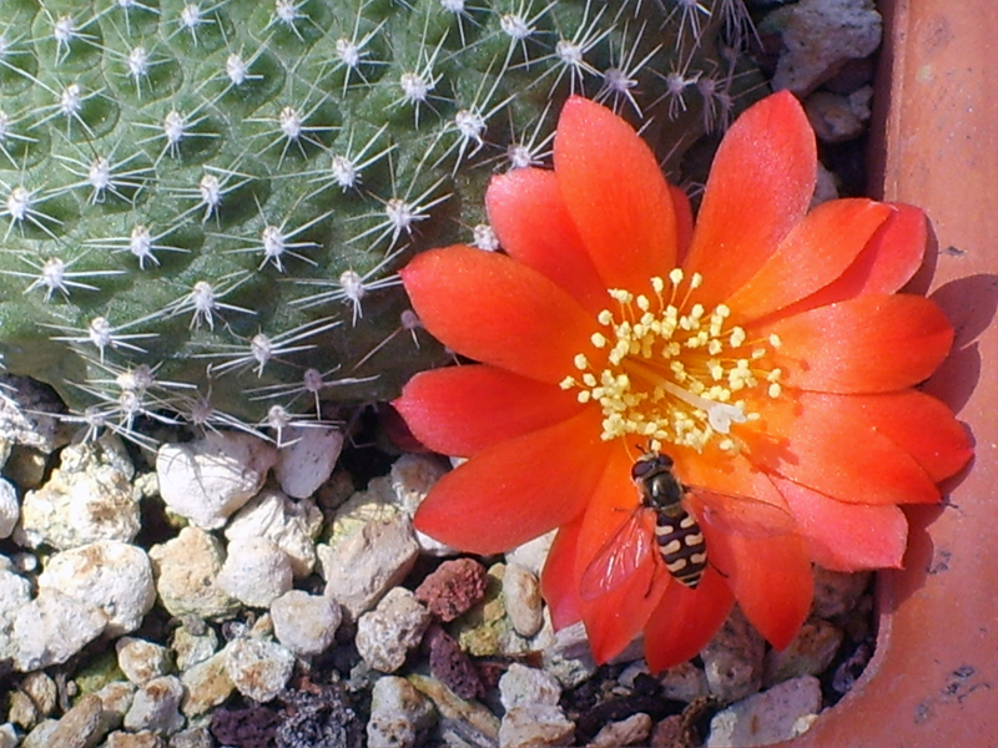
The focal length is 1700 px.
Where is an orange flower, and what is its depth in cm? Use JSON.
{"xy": [685, 377], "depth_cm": 12.5}
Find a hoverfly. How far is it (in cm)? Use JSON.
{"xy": [673, 527], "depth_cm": 11.2}
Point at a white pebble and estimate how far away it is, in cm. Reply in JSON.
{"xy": [81, 501], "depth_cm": 13.4}
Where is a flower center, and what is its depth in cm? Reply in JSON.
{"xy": [674, 368], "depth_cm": 12.4}
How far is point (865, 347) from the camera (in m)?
0.117
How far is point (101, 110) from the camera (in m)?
0.111
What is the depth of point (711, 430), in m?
0.122
